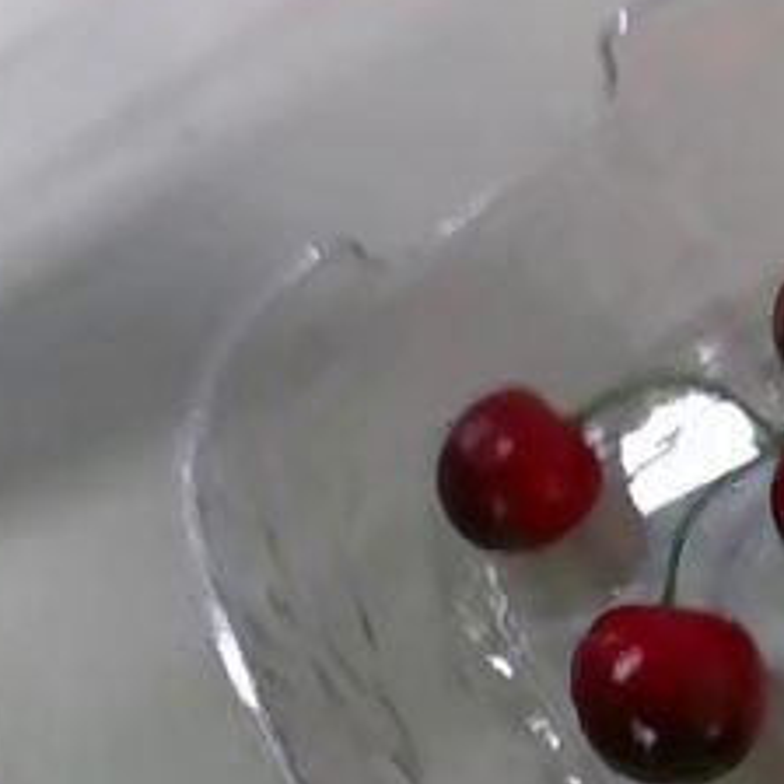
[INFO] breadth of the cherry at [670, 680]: 0.03 m
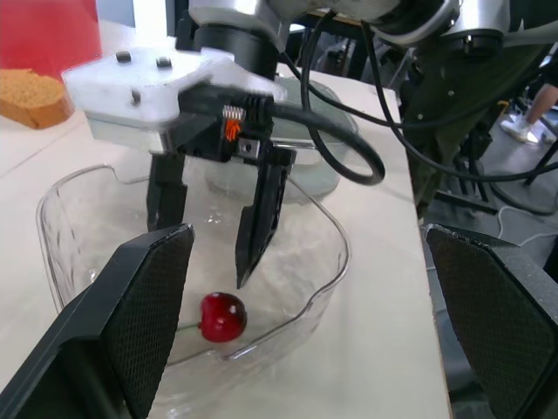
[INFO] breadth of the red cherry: 0.03 m
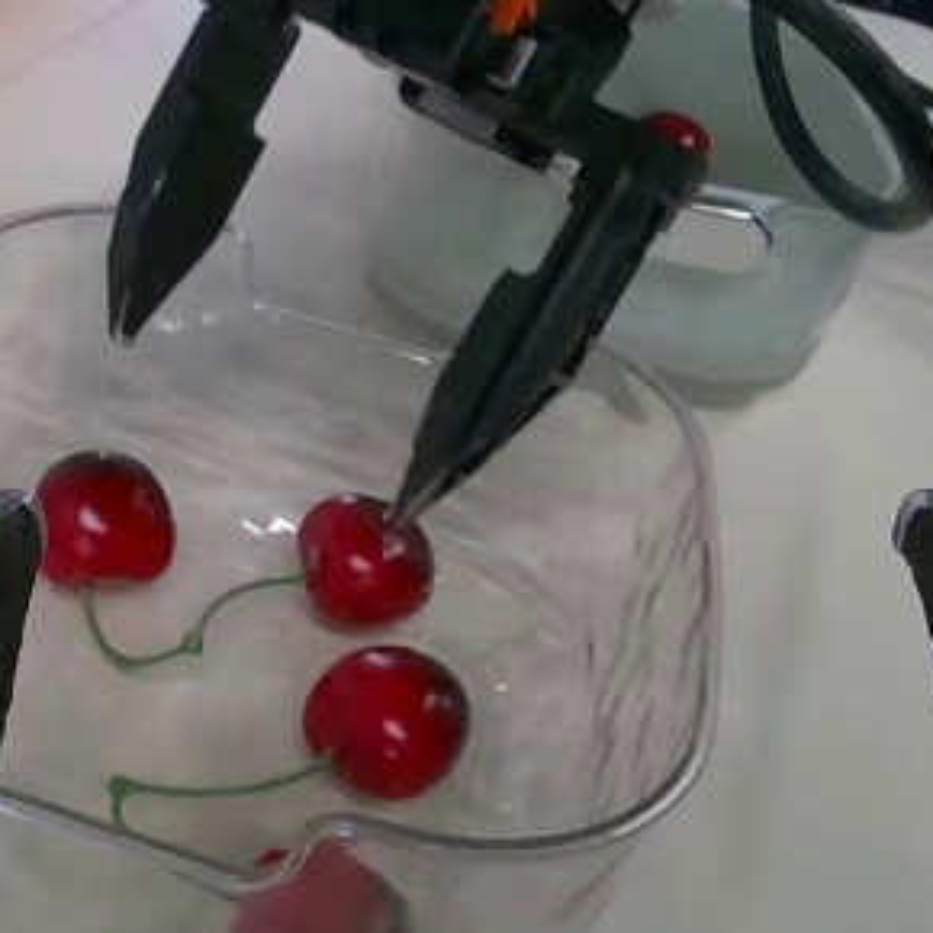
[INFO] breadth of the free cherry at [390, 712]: 0.03 m
